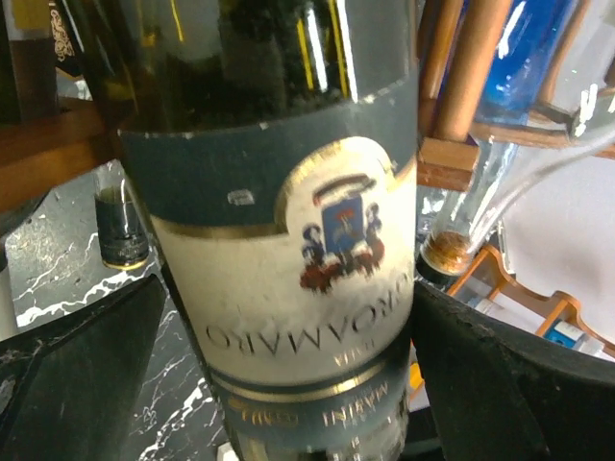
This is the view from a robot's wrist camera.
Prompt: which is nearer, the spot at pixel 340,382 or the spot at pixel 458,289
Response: The spot at pixel 340,382

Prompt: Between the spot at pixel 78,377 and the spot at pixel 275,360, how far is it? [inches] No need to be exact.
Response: About 2 in

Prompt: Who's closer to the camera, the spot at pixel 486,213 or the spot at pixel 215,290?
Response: The spot at pixel 215,290

